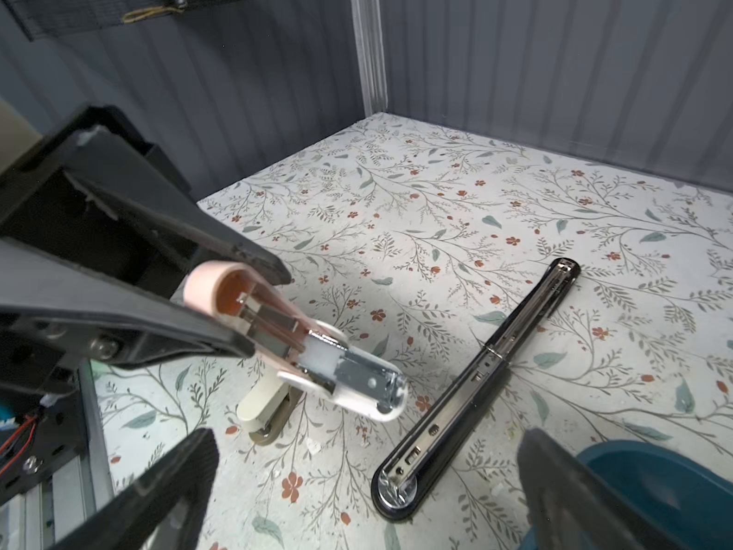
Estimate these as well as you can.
how far apart the spot at (x=111, y=516) and the spot at (x=533, y=511)
1. 439 mm 2. 101 mm 3. 211 mm 4. 49 mm
=> 2. 101 mm
Does the spot at (x=111, y=516) appear closer to the camera than the spot at (x=606, y=43) in this picture?
1. Yes 2. No
=> 1. Yes
How much distance separates the camera from the spot at (x=533, y=511)?
1. 170 mm 2. 87 mm
=> 2. 87 mm
Report the depth value at the spot at (x=249, y=455).
1. 271 mm 2. 661 mm 3. 423 mm
=> 1. 271 mm
How far does the camera sit from the spot at (x=258, y=489)?
1. 252 mm 2. 477 mm
=> 1. 252 mm
